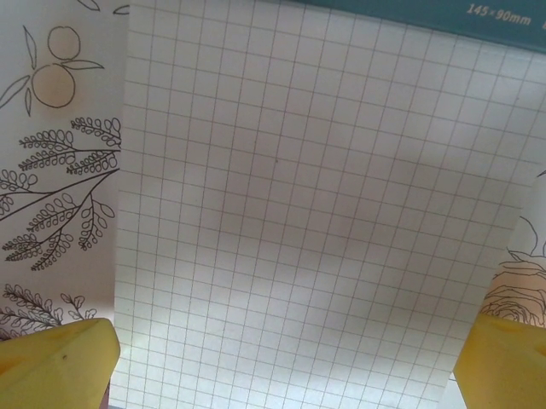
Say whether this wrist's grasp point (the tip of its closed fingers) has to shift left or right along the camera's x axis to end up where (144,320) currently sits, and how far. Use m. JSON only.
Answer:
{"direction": "left", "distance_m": 0.040}

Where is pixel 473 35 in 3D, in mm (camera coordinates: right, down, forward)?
(41, -35, 68)

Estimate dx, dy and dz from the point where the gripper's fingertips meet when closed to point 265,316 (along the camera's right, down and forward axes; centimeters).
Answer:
(-0.4, -0.4, 0.0)

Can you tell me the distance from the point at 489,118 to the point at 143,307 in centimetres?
10.2

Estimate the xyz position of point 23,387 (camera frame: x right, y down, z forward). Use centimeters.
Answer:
(-4.7, 3.4, 6.2)

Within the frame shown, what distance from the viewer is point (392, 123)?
0.076 m

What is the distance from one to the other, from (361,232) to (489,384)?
45 mm

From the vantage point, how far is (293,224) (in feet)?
0.278

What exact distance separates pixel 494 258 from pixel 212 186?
0.242 ft

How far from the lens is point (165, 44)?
0.246 ft

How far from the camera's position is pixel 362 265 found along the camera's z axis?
8.6 cm

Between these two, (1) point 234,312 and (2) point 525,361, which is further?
(1) point 234,312

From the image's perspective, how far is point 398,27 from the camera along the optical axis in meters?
0.070

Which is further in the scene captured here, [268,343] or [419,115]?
[268,343]

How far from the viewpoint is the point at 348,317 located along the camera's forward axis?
91 mm

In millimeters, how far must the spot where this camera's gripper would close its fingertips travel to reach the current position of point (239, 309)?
13

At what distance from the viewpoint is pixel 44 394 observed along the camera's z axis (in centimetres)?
6.7

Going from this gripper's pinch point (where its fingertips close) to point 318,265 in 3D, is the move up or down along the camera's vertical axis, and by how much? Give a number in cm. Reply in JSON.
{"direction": "up", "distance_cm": 2.0}

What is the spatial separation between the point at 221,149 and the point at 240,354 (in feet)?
0.196

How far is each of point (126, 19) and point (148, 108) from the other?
0.022 meters

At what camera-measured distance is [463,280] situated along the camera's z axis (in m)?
0.085

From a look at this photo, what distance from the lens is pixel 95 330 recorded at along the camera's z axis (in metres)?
0.085

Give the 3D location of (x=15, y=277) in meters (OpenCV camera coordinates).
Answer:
(-0.080, 0.022, 0.101)
